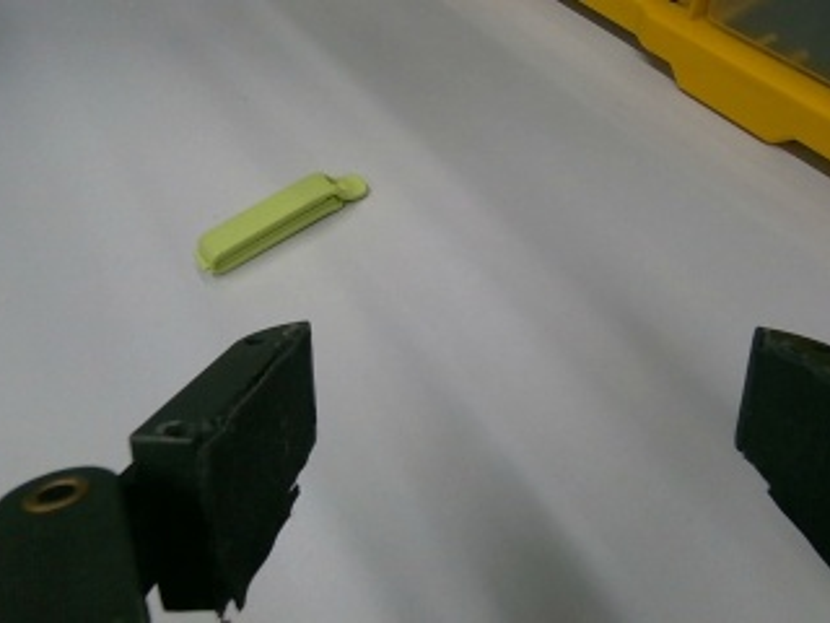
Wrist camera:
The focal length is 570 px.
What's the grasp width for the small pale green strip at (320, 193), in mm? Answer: Around 16 millimeters.
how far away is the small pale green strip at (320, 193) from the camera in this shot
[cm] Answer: Around 20.9 centimeters.
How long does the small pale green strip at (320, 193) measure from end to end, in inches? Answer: Around 2.6 inches.
